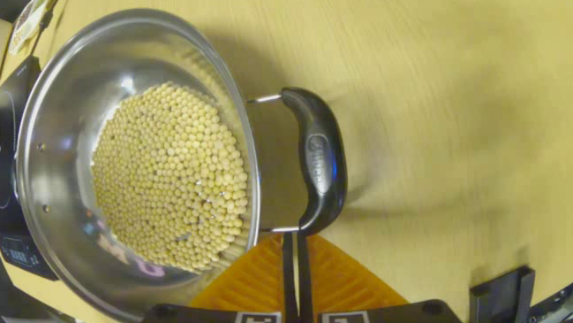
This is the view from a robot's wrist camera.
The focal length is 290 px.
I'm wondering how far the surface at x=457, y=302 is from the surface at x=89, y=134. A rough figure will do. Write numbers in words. Three hundred ninety-seven millimetres
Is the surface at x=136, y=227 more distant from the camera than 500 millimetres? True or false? False
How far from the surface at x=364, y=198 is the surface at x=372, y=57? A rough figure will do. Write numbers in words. One hundred nineteen millimetres
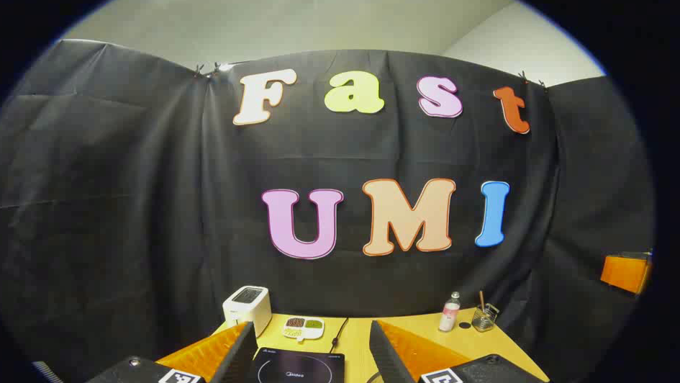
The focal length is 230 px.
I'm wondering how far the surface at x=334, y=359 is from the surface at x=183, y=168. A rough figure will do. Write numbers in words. Nine hundred fifty-eight millimetres
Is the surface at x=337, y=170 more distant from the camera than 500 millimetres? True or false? True
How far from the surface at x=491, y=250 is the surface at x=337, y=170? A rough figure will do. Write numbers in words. Seven hundred twenty-seven millimetres
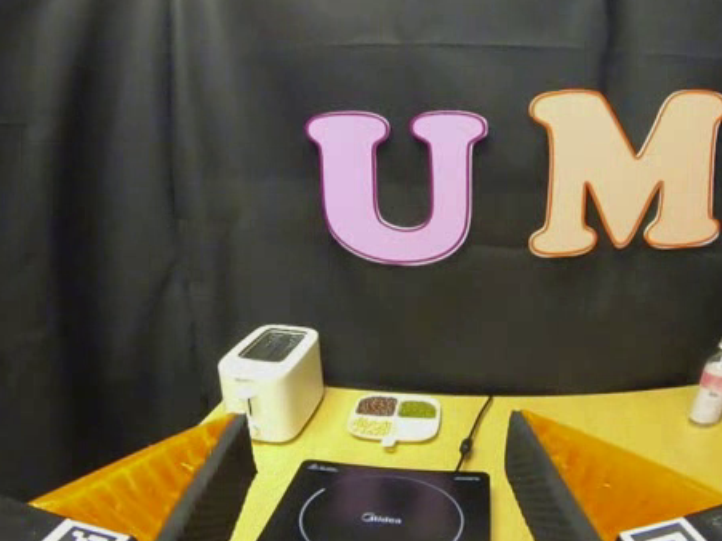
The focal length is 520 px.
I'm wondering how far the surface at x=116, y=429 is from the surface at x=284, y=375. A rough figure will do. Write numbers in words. Four hundred eleven millimetres
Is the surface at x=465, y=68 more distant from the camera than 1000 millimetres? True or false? False
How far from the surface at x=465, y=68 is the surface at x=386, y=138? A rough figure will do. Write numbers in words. One hundred ninety millimetres
